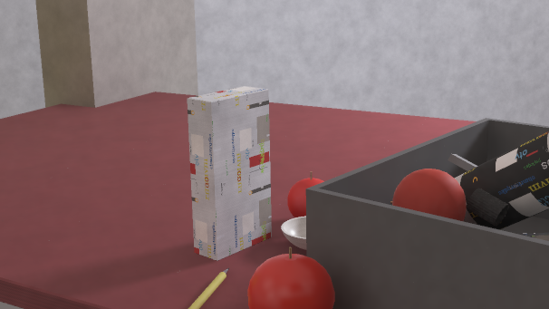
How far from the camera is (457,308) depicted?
0.645m

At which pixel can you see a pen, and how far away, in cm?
(203, 297), 76.1 cm

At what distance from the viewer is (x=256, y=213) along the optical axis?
906 millimetres

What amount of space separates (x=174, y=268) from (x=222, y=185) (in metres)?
0.106

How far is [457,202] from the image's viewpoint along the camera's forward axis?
2.383ft

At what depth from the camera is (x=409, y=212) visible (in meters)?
0.657

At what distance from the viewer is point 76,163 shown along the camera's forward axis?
127.6 centimetres

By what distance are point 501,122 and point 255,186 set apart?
333 millimetres

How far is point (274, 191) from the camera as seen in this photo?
111.0 cm

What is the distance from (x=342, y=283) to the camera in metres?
0.721

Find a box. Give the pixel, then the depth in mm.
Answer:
(230, 170), 859 mm

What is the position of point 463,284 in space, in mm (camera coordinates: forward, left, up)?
(636, -155, -107)

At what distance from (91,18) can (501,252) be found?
1.284 metres

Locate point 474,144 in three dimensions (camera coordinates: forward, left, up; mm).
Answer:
(971, -251, 13)

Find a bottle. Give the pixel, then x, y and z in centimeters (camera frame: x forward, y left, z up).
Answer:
(537, 174), at (72.4, -24.6, -1.9)

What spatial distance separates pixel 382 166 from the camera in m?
0.810

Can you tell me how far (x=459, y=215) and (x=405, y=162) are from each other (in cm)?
13.0
